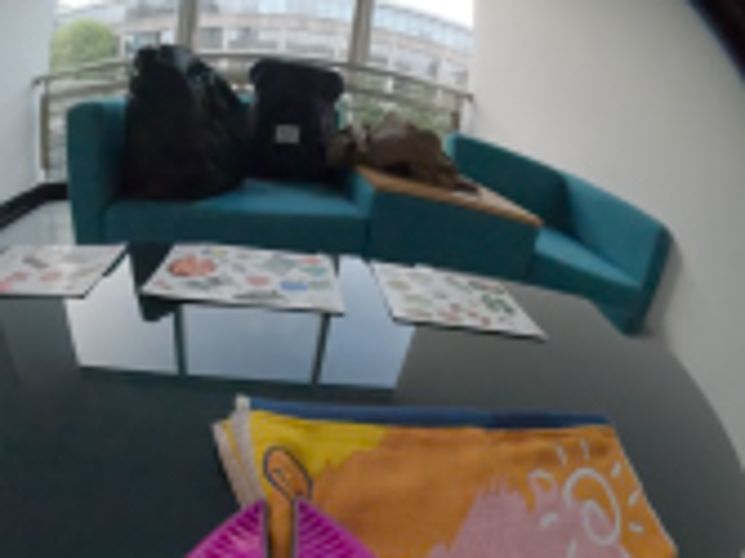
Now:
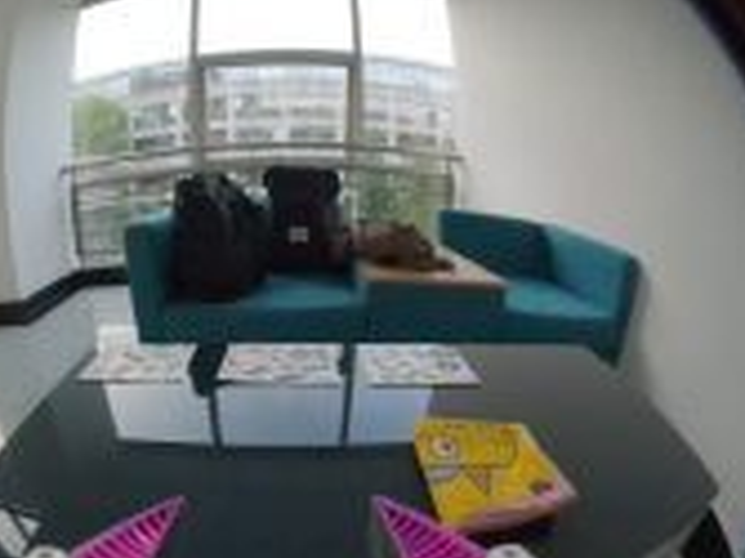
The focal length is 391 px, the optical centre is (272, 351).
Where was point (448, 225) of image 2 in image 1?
[462, 154]
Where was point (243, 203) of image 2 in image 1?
[221, 88]
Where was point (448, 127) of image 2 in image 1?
[460, 65]
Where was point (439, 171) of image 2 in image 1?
[448, 107]
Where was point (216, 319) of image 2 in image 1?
[175, 219]
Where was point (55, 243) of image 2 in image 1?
[20, 156]
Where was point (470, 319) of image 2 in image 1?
[495, 255]
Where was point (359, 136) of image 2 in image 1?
[362, 59]
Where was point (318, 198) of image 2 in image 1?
[315, 96]
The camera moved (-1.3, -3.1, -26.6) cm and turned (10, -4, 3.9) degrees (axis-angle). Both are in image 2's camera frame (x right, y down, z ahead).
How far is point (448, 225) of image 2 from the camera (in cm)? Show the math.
Match in image 1: (462, 154)
Lens distortion: too large to triangulate
Depth ≈ 159.6 cm
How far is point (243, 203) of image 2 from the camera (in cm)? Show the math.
Match in image 1: (221, 88)
Lens distortion: too large to triangulate
Depth ≈ 133.8 cm
